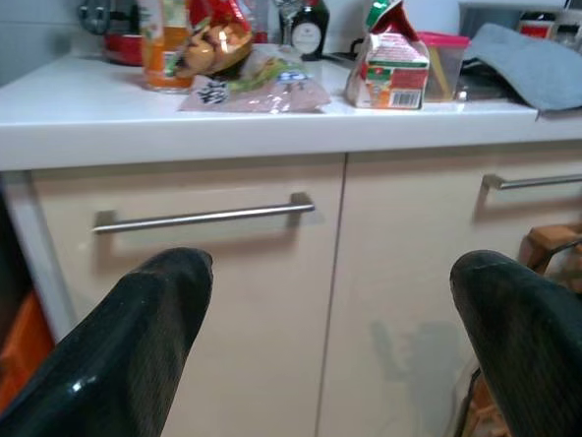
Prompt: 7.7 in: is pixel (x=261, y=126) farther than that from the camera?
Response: yes

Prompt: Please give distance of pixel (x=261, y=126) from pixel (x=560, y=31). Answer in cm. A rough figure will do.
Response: 57

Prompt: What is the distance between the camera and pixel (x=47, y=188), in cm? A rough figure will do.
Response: 33

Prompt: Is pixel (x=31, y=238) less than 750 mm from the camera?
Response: yes

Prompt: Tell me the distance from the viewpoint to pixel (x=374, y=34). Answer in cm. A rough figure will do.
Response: 36

